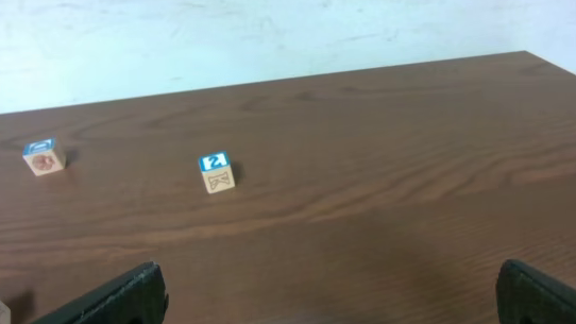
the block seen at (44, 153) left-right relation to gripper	Left.
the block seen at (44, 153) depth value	39.6cm.
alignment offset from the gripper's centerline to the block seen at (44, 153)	32.8cm left, 8.3cm down.
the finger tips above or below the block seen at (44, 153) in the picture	Below.
